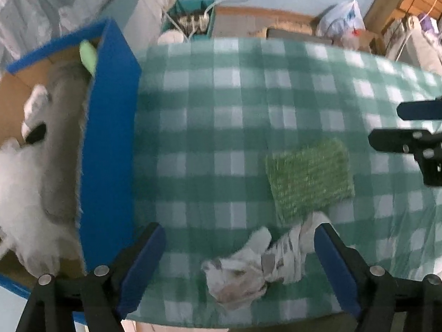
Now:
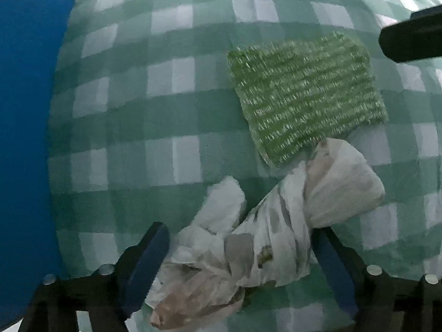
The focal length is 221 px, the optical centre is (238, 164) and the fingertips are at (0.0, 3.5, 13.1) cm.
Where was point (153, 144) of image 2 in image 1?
[218, 204]
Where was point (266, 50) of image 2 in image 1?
[288, 158]
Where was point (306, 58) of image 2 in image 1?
[310, 161]
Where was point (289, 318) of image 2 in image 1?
[286, 308]
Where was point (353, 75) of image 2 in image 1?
[336, 171]
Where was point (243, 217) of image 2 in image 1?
[270, 246]
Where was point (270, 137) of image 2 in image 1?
[285, 208]
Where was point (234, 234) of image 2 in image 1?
[266, 254]
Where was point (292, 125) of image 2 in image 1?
[297, 201]
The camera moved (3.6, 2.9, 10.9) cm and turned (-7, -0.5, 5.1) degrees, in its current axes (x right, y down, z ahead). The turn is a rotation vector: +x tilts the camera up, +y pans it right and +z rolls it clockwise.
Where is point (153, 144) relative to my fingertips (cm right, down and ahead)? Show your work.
Match in image 1: (218, 204)
Lens distortion: small
Without the rotation = (218, 204) rotated by (7, 0.5, -5.1) degrees = (223, 178)
Parallax in x = 223 - 153 = 70 px
Pixels from centre = 223 - 238 = -15 px
Depth = (focal length * move right - pixels from centre * move ahead) / parallax = (221 * 3.6 - (-15) * 10.9) / 70 = (795.6 - (-163.5)) / 70 = 959.1 / 70 = 13.7 cm
Right of the camera ≈ -5.6 cm
Down from the camera ≈ -1.3 cm
From the fingertips = (right, down, depth) - fingertips = (-5.6, -1.3, 13.7) - (0.0, 3.5, 13.1) = (-5.6, -4.8, 0.6) cm
Would closing now pinch that exact spot? no
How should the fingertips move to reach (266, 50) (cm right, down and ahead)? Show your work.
Match in image 1: (288, 158)
Lens distortion: too large to triangulate
Depth by eye ≈ 12.5 cm
Right of the camera ≈ 1.8 cm
Down from the camera ≈ -7.2 cm
From the fingertips = (right, down, depth) - fingertips = (1.8, -7.2, 12.5) - (0.0, 3.5, 13.1) = (1.8, -10.7, -0.6) cm
Would closing now pinch that exact spot? no
